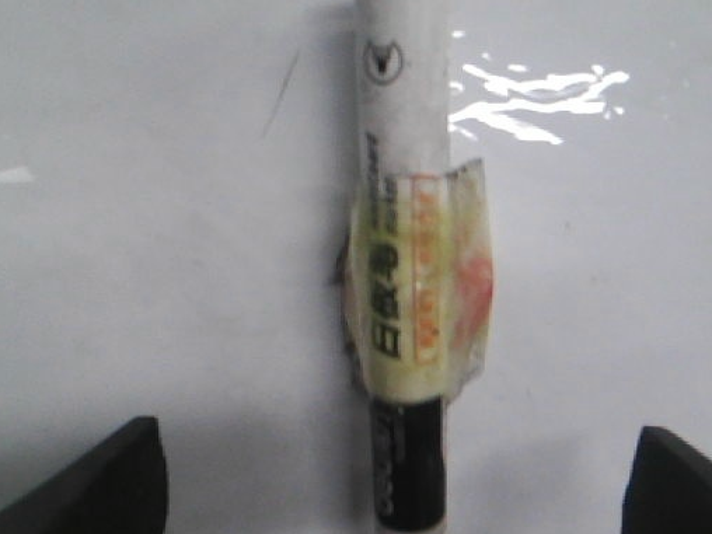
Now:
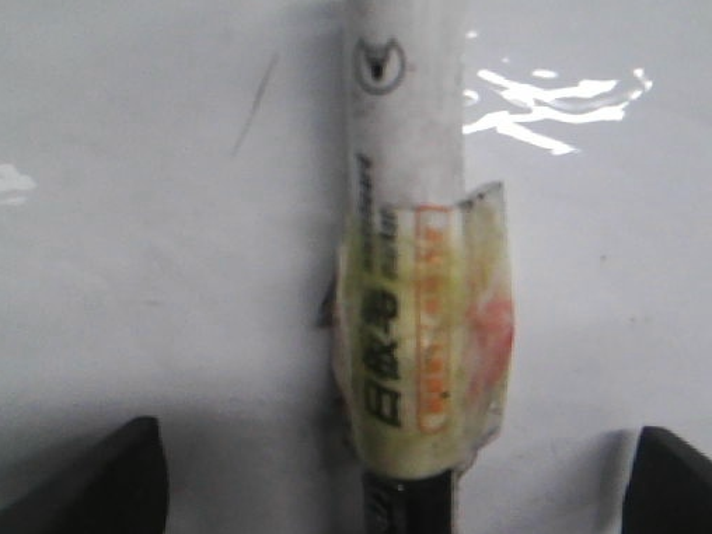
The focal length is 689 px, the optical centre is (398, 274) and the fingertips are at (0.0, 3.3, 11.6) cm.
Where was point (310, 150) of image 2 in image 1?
[326, 133]
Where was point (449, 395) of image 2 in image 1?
[438, 332]
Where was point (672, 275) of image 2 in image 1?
[625, 240]
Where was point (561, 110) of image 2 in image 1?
[531, 100]
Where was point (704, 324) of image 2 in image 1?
[653, 282]
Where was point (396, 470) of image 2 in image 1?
[397, 395]
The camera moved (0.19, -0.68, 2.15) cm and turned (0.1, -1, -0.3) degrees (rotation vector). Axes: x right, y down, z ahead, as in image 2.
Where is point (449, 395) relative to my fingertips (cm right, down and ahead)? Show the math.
In image 1: (438, 332)
Lens distortion: small
Corrected for the turn = (438, 332) rotated by (-0.1, 1, 0.3) degrees = (450, 334)
Shift in y = 334 - 395 = -61 px
Pixels from centre = 334 - 274 = 60 px
Depth = (focal length × move down - pixels from centre × move ahead) / shift = (689 × (-0.68) - 60 × 2.15) / (-61) = (-468.52 - 129) / (-61) = -597.52 / (-61) = 9.8 cm
Right of the camera = (x - centre x) × depth / focal length = (449 - 398) × 9.8 / 689 = 0.7 cm
Down from the camera = (y - centre y) × depth / focal length = (395 - 274) × 9.8 / 689 = 1.7 cm
From the fingertips = (right, down, depth) - fingertips = (0.7, 1.7, 9.8) - (0.0, 3.3, 11.6) = (0.7, -1.6, -1.8) cm
Is that point where the fingertips would close? no
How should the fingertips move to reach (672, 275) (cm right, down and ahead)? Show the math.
In image 1: (625, 240)
Lens distortion: small
Corrected for the turn = (625, 240) rotated by (-0.1, 1, 0.3) degrees = (639, 242)
Shift in x = 639 - 672 = -33 px
Pixels from centre = 639 - 398 = 241 px
Depth = (focal length × move right - pixels from centre × move ahead) / shift = (689 × 0.19 - 241 × 2.15) / (-33) = (130.91 - 518.15) / (-33) = -387.24 / (-33) = 11.7 cm
Right of the camera = (x - centre x) × depth / focal length = (672 - 398) × 11.7 / 689 = 4.7 cm
Down from the camera = (y - centre y) × depth / focal length = (275 - 274) × 11.7 / 689 = 0.0 cm
From the fingertips = (right, down, depth) - fingertips = (4.7, 0.0, 11.7) - (0.0, 3.3, 11.6) = (4.7, -3.3, 0.1) cm
Is that point where the fingertips would close? no
